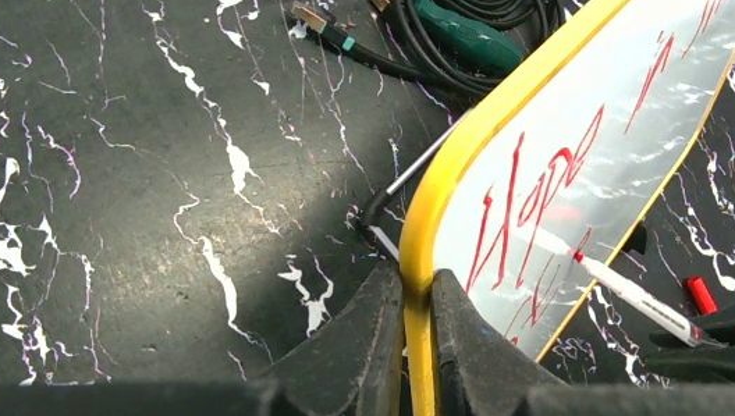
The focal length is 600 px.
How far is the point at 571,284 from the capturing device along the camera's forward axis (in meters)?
0.323

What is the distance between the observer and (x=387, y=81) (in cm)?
40.5

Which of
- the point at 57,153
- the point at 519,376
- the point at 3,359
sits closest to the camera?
the point at 519,376

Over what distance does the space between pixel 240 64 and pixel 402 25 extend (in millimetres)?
110

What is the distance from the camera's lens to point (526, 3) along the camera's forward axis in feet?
1.503

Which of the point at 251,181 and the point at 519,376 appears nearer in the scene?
the point at 519,376

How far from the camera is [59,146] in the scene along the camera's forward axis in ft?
1.066

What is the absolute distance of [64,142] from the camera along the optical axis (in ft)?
1.069

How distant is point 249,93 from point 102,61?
0.080m

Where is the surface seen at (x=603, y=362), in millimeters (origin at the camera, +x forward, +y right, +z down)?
(419, 170, 111)

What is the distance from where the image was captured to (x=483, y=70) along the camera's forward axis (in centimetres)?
42.8

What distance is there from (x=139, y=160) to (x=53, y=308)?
0.086 m

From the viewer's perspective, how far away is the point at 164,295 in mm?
327

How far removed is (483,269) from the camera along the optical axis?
17.2 cm

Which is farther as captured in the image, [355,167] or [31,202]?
[355,167]

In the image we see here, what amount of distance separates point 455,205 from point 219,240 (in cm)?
23.9

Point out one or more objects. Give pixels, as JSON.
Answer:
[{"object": "marker", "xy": [632, 295]}, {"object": "board", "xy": [641, 88]}]

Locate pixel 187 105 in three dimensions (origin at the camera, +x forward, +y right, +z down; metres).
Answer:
(0.353, -0.102, -0.059)
